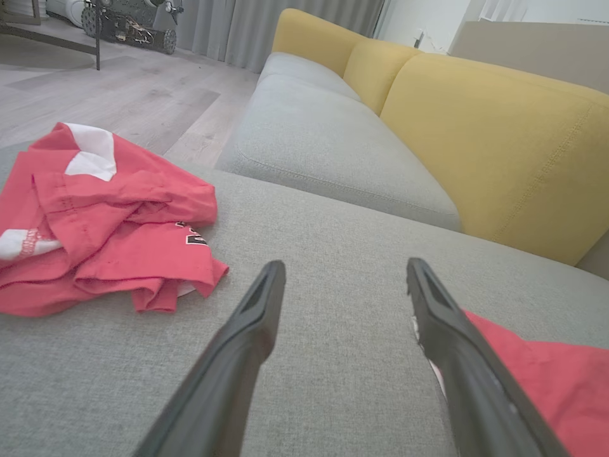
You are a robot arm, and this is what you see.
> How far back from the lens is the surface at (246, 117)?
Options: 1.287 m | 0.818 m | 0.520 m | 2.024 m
0.818 m
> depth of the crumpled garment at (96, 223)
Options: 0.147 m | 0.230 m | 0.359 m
0.230 m
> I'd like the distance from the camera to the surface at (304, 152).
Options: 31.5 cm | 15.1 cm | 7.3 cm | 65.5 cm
65.5 cm
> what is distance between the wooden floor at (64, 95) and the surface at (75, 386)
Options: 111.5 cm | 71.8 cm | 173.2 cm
173.2 cm
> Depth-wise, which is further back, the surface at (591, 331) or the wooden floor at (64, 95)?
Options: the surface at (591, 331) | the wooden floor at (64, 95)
the wooden floor at (64, 95)
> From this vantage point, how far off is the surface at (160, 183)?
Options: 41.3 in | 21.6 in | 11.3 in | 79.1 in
11.3 in
